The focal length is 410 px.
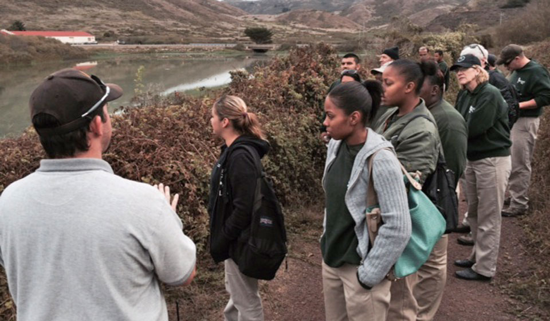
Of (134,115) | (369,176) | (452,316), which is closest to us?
(369,176)

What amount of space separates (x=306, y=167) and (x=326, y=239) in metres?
3.50

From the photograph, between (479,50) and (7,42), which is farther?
(7,42)

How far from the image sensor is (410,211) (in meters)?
2.20

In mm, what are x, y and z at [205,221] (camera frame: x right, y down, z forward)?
(-655, 579, 3857)

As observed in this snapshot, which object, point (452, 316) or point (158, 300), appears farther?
point (452, 316)

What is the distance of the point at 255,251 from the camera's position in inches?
100.0

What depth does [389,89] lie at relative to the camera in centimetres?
271

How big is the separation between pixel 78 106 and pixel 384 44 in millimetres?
18326

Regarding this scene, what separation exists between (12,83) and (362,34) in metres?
18.3

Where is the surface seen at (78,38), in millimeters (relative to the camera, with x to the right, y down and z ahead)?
(-26646, -16532, 55188)

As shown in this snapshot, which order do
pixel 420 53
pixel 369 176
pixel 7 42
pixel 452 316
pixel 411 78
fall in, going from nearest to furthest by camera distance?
1. pixel 369 176
2. pixel 411 78
3. pixel 452 316
4. pixel 420 53
5. pixel 7 42

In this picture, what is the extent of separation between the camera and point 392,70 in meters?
2.69

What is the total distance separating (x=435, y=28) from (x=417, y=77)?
176 feet

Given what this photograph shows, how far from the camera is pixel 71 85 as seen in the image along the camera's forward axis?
1.29 m

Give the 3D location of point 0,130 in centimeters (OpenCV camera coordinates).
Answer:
(-656, -70, 970)

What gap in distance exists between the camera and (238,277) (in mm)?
2750

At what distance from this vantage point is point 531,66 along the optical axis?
17.3 feet

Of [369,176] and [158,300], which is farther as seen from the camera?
[369,176]

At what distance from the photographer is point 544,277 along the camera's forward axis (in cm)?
391

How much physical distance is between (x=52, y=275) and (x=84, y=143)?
16.6 inches

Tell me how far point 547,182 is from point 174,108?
216 inches

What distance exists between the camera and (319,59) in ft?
26.5
